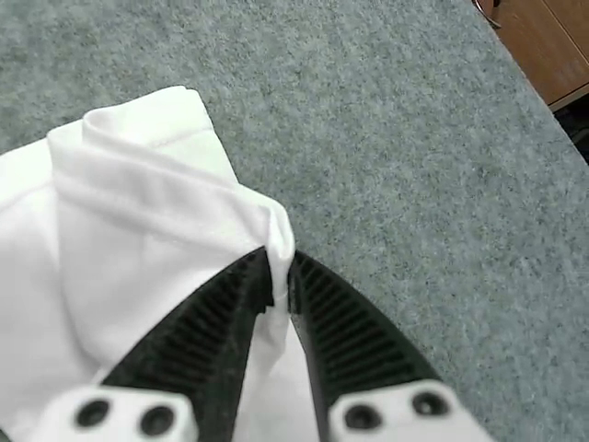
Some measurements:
The camera sees the point at (249, 115) at a depth of 0.19 m.
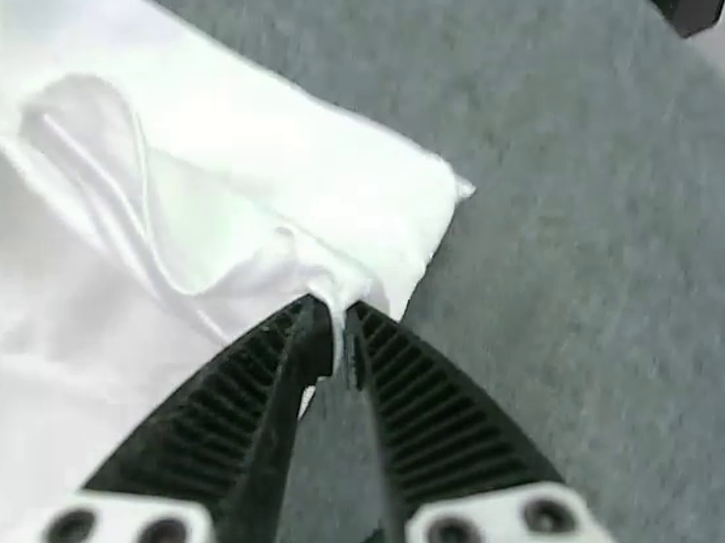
The camera sees the point at (303, 182) at a depth of 0.26 m.
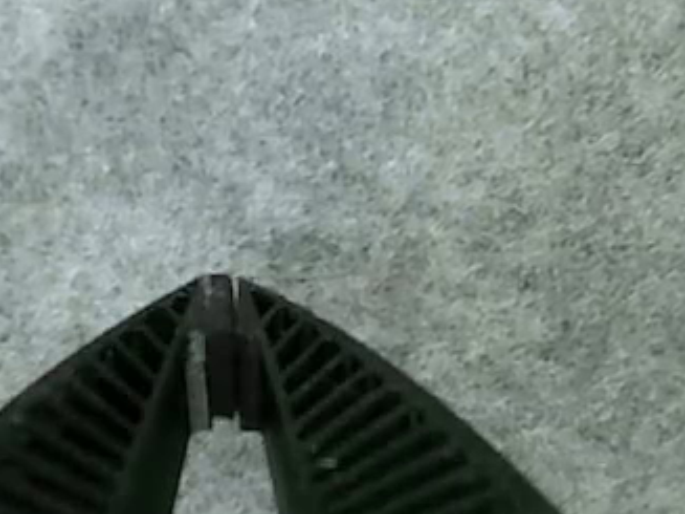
The camera sees the point at (235, 87) at a depth of 0.13 m.
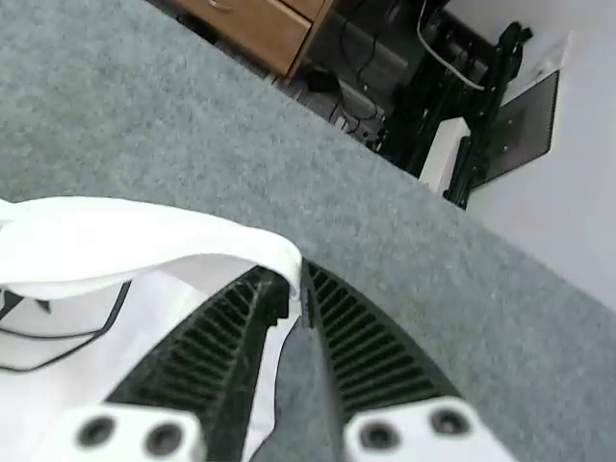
The camera sees the point at (270, 30) at a depth of 1.10 m.
